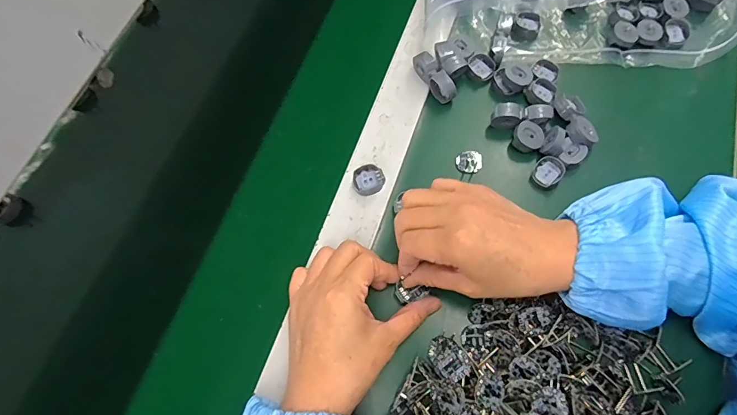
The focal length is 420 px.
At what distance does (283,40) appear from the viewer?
100.4 centimetres

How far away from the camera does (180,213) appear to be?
34.98 inches

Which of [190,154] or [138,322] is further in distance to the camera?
[190,154]

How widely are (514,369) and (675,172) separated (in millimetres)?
244

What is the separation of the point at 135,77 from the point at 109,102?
7.2cm

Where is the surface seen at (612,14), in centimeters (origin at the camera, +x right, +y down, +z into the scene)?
(25.9, -20.4, 42.1)

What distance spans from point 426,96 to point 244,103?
69.5 cm

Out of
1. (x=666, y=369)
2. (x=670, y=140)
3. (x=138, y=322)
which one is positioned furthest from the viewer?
(x=138, y=322)

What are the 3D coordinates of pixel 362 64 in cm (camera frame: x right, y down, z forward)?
(-0.5, -15.8, 46.6)

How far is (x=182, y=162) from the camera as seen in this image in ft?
2.966

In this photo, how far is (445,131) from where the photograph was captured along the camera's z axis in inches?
16.07

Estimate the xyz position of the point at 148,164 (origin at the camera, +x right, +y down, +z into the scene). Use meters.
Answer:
(-0.417, -0.081, 0.845)

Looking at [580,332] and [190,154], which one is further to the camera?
[190,154]

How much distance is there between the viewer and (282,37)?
100.1 cm

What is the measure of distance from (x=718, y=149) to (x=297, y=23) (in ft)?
2.875

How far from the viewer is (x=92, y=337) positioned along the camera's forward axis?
704 millimetres

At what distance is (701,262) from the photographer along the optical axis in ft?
0.887

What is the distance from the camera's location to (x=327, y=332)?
0.286 m

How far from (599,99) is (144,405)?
19.39 inches

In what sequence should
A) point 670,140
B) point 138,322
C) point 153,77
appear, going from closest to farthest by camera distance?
point 670,140 < point 138,322 < point 153,77

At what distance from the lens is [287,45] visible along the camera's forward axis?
3.324 feet

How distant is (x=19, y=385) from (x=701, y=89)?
34.68 inches

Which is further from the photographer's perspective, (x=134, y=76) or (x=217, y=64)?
(x=217, y=64)
